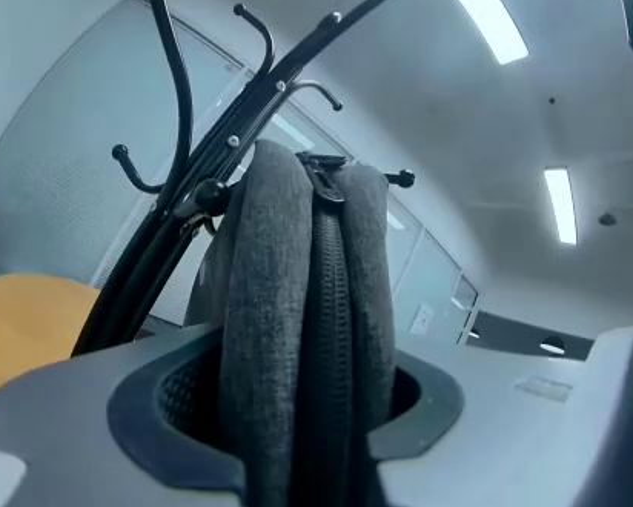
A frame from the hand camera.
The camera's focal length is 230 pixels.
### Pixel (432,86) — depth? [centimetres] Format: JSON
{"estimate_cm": 172.7}

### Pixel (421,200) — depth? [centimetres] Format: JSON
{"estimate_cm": 216.4}

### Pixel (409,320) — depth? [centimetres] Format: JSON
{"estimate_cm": 231.9}

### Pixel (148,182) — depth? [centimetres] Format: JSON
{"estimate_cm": 104.1}

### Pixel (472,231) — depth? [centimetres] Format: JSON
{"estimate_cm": 279.6}

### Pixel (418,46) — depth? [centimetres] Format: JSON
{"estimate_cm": 142.5}

